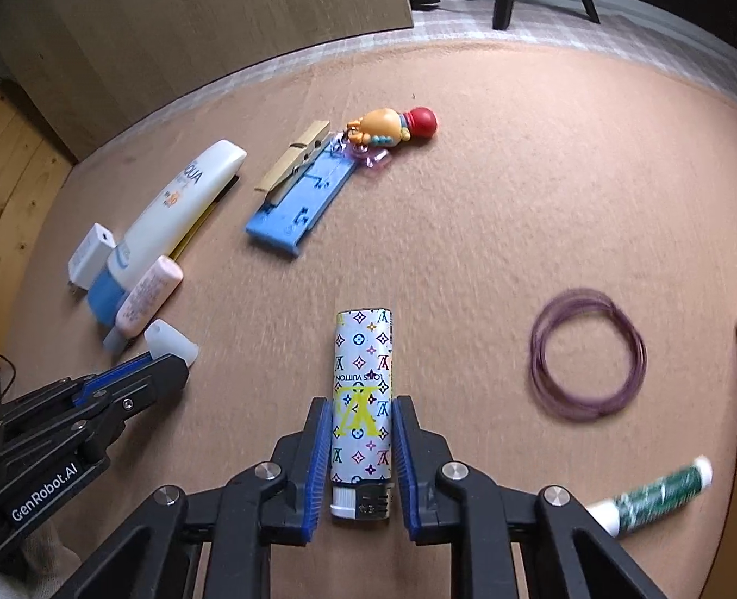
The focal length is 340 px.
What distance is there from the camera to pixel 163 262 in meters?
0.170

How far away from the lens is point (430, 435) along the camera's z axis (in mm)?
95

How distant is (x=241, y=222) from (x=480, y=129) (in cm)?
15.0

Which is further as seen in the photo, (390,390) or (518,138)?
(518,138)

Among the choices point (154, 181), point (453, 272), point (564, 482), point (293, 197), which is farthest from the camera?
point (154, 181)

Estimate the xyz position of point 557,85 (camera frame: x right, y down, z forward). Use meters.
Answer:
(0.131, -0.151, 0.170)

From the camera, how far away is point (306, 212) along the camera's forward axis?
0.546 feet

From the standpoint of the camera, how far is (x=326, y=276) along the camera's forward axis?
0.514 feet

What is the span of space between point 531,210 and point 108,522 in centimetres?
32.1

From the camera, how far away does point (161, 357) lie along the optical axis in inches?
5.46

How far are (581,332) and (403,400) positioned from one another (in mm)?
79

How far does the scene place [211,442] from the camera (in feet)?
0.463

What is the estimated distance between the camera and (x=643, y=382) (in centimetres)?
10.2

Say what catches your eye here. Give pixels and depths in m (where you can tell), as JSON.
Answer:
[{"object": "green-white tube", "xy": [653, 494]}, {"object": "patterned lighter", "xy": [363, 394], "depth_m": 0.118}, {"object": "wooden clothespin", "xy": [293, 160], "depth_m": 0.168}]

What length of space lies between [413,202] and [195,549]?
16.3cm

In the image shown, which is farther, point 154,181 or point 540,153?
point 154,181

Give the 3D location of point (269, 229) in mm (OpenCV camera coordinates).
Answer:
(-51, -37, 166)

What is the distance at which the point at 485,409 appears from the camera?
0.118 meters
